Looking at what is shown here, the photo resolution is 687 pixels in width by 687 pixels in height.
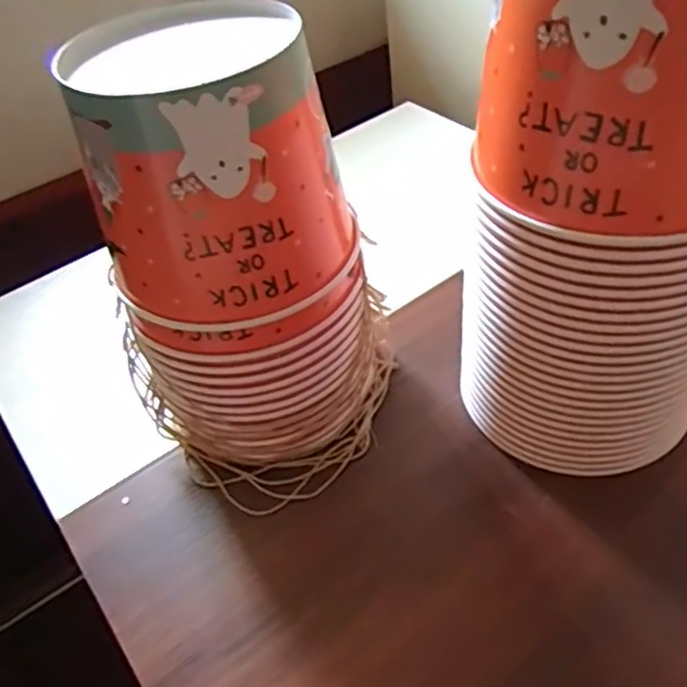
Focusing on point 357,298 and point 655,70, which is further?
point 357,298

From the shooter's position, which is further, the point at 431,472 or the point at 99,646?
the point at 99,646

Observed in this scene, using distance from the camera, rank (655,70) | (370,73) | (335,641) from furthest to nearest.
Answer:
(370,73), (335,641), (655,70)

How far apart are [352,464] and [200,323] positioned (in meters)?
0.153

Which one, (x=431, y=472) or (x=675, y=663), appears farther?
(x=431, y=472)

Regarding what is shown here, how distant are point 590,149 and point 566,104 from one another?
0.022 metres

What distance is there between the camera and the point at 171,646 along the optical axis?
39.4cm

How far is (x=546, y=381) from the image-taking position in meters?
0.411

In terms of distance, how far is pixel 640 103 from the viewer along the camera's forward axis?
10.82 inches

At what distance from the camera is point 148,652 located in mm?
394

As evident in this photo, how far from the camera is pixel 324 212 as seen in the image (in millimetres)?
392

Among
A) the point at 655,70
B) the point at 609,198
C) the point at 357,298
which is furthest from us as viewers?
the point at 357,298

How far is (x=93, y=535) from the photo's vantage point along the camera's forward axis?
0.458 meters

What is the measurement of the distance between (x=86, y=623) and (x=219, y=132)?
130.0cm

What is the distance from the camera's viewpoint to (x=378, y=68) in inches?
44.75

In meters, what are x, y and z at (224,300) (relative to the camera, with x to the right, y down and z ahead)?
(-0.068, -0.024, 0.383)

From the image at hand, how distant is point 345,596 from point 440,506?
0.085 m

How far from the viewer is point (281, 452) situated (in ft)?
1.557

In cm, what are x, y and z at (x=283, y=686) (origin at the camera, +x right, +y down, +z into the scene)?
(-3.4, 19.3, 37.4)

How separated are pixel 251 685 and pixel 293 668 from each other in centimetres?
2.5

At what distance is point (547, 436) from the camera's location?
1.411 feet

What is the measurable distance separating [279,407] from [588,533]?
0.704 ft

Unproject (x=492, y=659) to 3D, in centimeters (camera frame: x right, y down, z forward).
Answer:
(8.3, 17.7, 37.0)
